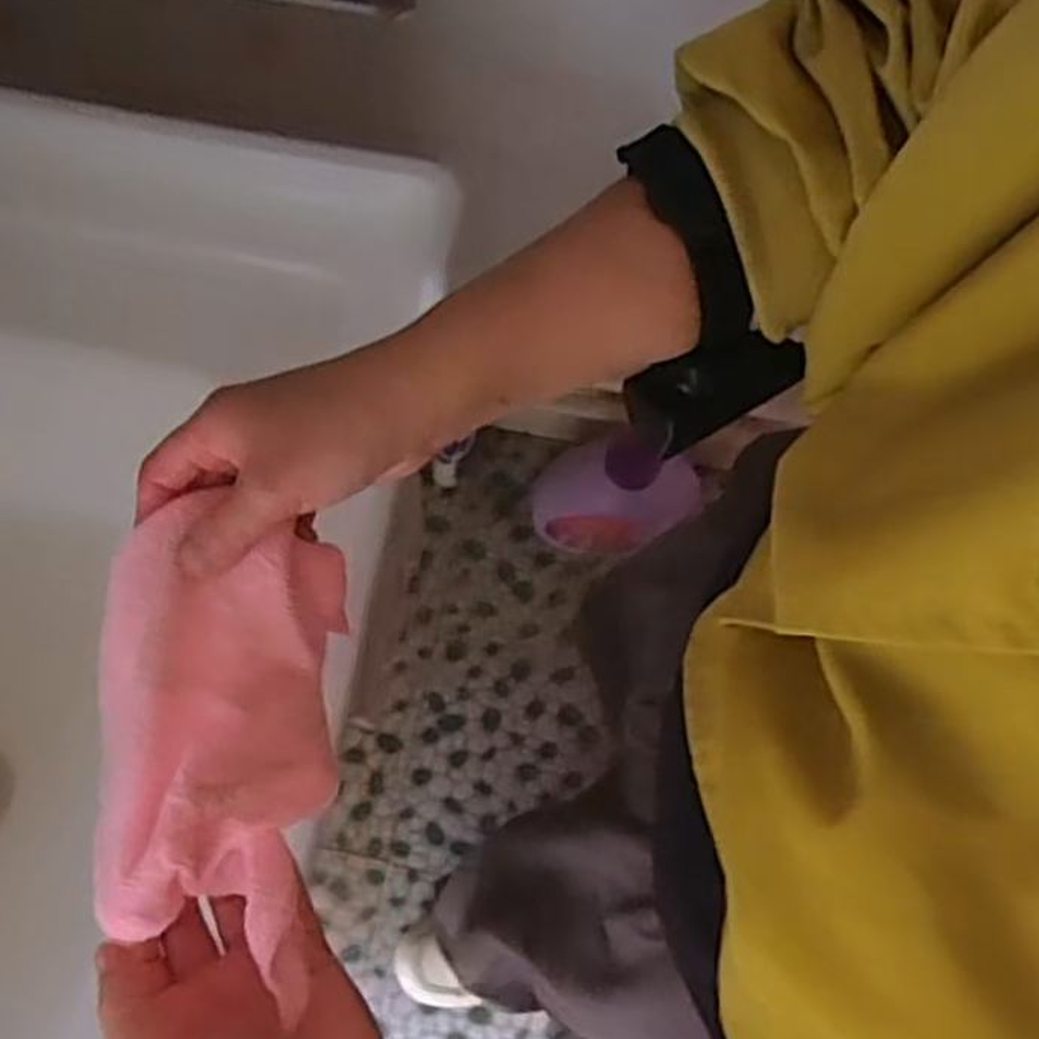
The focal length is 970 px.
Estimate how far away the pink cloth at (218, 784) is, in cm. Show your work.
Endpoints: (310, 532), (279, 1006)
Actual size: about 16.9 cm
Size in the image = sqrt((310 - 279)^2 + (1006 - 532)^2) = 475 px
Depth = focal length * actual size / size in the image = 970 * 16.9 / 475 = 34.5 cm
